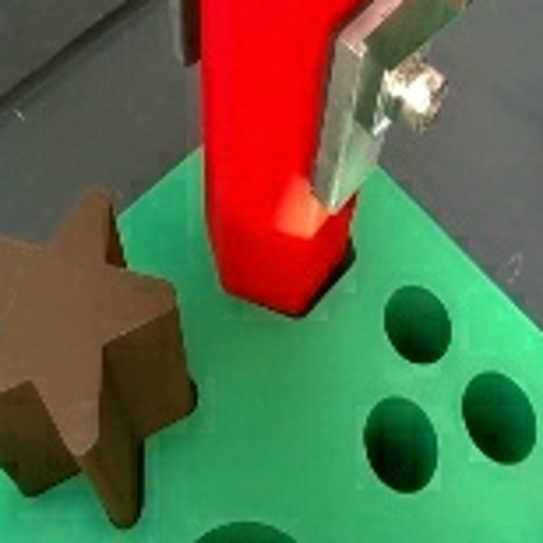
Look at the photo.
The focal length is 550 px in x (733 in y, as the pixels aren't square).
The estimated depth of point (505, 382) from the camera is 184 millimeters.
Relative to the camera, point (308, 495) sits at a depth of 165 millimeters.
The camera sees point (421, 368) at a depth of 182 millimeters.
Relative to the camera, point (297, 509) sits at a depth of 164 millimeters.
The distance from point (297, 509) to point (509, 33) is 257 millimeters.
